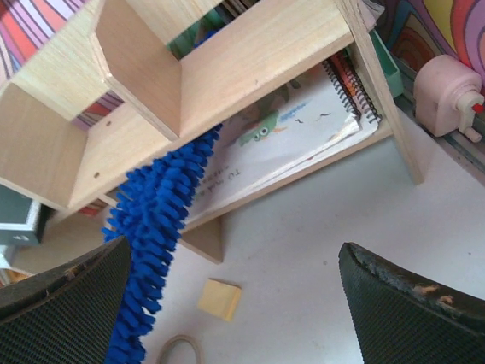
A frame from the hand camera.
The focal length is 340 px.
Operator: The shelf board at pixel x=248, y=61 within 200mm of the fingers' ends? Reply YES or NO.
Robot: NO.
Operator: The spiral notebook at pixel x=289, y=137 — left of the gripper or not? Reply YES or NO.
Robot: NO.
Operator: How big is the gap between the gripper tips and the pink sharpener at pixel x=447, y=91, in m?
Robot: 0.393m.
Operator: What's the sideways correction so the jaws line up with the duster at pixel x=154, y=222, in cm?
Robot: It's 8.1cm to the left.
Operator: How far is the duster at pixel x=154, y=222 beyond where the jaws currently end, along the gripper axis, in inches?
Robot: The duster at pixel x=154, y=222: 4.5in.
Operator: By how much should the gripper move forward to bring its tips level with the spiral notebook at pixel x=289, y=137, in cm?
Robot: 24.6cm in the pointing direction.
